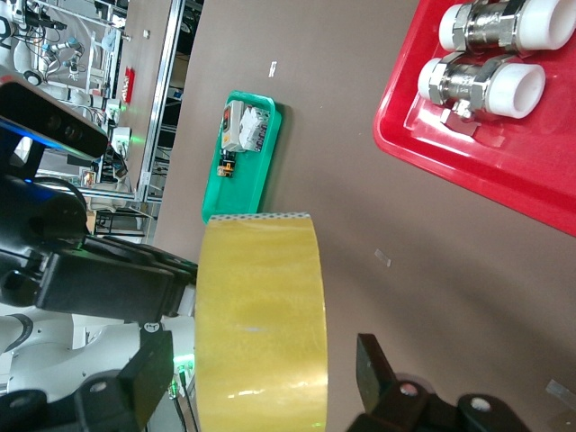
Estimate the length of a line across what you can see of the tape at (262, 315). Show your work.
Physical size ≈ 5.0 cm
Opposite edges: (195, 323), (325, 323)
Size in pixels = 325 − 195 = 130 px
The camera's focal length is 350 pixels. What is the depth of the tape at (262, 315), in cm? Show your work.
Depth = focal length × physical size ÷ size in pixels = 350 × 5.0 ÷ 130 = 13.5 cm
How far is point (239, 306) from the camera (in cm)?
13.5
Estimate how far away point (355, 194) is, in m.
0.477
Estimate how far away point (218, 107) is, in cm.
98.3
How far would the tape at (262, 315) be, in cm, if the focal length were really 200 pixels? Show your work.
Depth = focal length × physical size ÷ size in pixels = 200 × 5.0 ÷ 130 = 7.7 cm
